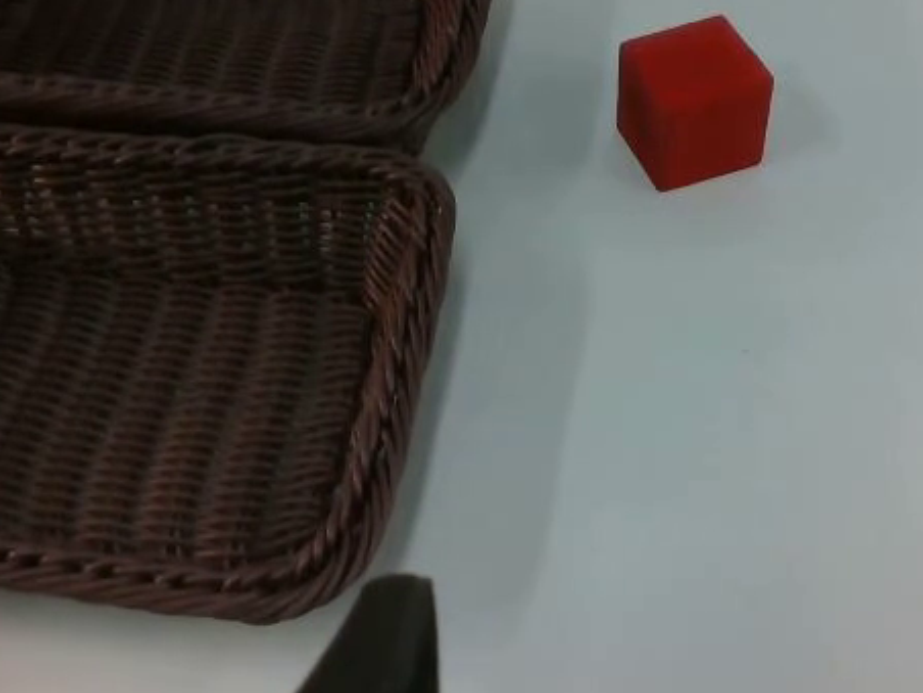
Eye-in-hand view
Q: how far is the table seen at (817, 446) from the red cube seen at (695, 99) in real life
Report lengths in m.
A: 0.152 meters
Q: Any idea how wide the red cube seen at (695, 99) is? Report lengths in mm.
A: 73 millimeters
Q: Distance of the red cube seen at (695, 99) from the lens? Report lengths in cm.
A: 51.0 centimeters
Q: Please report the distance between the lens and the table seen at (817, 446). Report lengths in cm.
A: 45.1 centimeters
